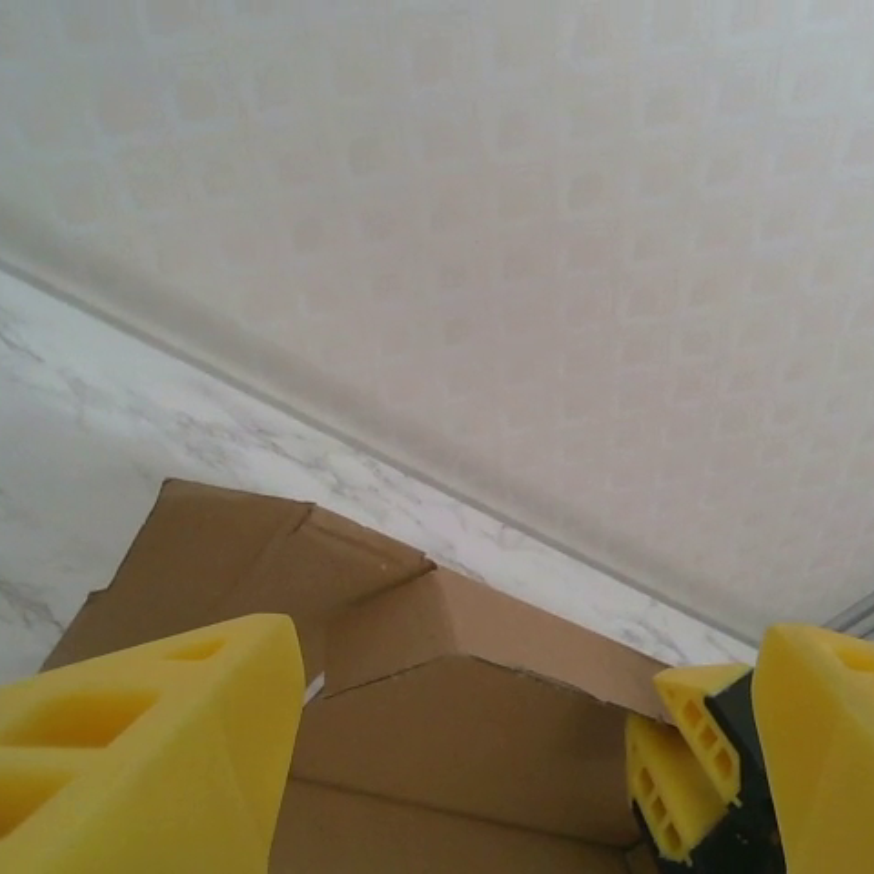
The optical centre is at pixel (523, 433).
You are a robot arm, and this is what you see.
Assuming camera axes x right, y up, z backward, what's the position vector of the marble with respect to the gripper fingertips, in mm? (-263, 41, -315)
